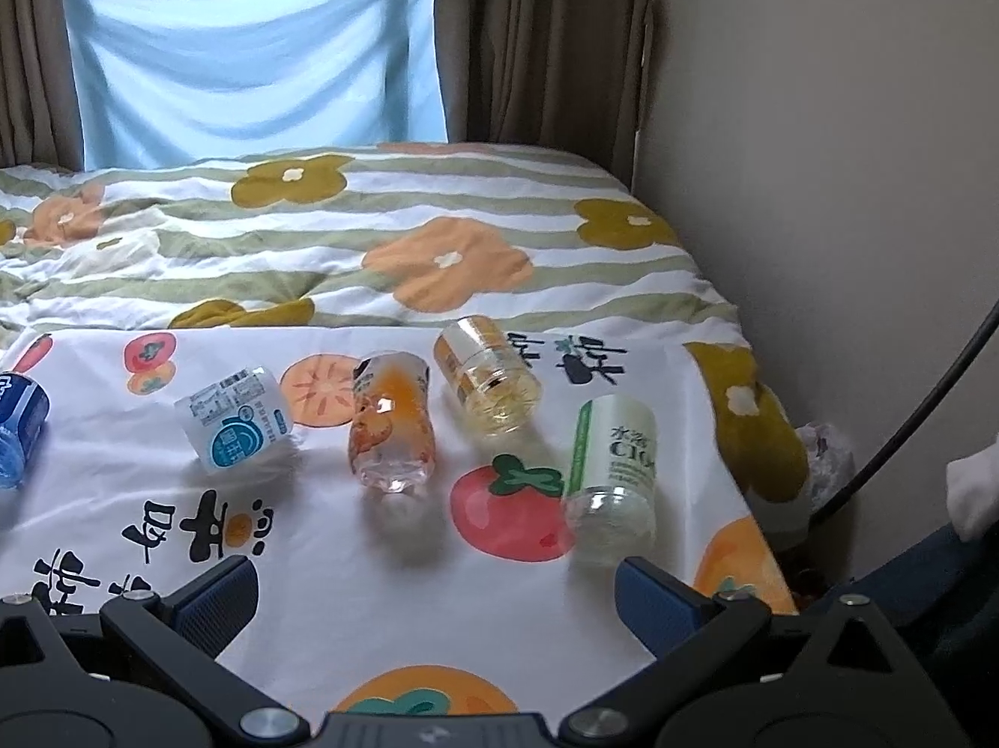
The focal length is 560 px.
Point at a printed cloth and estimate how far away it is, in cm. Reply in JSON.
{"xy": [349, 567], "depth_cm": 35.8}
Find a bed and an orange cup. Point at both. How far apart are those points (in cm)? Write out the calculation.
Bed: pixel (349, 215), depth: about 103.5 cm
Orange cup: pixel (391, 427), depth: about 36.1 cm
Offset across the image: about 43.8 cm
Depth offset = 103.5 - 36.1 = 67.4 cm
Straight-line distance = sqrt(offset across the image^2 + depth offset^2) = sqrt(43.8^2 + 67.4^2) = 80.4 cm
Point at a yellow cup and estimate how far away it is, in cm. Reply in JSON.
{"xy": [488, 380], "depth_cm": 39.8}
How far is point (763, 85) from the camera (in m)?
0.776
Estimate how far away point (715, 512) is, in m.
0.348
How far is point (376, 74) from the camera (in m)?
1.387
